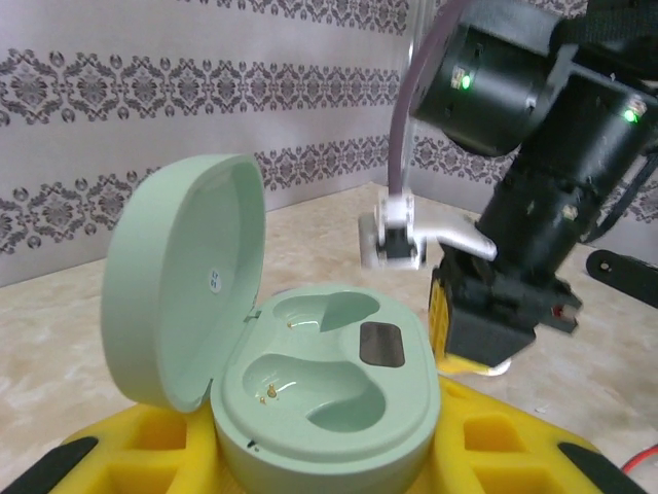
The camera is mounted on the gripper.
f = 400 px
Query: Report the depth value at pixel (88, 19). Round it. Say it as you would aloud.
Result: Forty-two centimetres
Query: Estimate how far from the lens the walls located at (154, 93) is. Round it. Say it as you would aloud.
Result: Fifty centimetres
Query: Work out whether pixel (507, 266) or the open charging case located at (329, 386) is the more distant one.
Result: Pixel (507, 266)
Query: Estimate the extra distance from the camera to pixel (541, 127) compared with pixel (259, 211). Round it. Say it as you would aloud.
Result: Twelve centimetres
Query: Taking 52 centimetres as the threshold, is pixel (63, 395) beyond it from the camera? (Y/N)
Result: N
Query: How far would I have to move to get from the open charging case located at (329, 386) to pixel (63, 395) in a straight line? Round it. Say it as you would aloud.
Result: Thirty-two centimetres
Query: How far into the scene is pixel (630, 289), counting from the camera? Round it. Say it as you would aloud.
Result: Fifty-one centimetres
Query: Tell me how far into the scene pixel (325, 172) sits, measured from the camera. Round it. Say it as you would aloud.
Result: Seventy-nine centimetres
